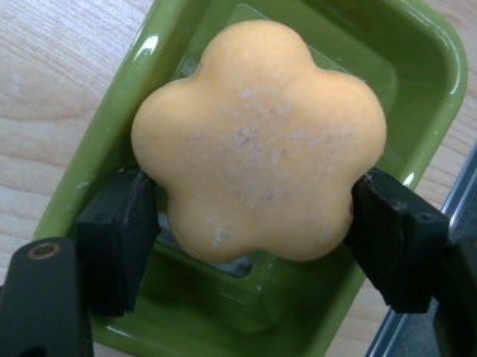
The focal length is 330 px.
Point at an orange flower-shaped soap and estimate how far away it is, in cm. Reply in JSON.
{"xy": [259, 133], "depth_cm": 7.0}
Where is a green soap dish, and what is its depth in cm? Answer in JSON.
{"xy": [209, 314], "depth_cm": 11.6}
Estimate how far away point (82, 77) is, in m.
0.12
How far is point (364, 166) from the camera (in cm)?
7.6
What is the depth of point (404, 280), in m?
0.07
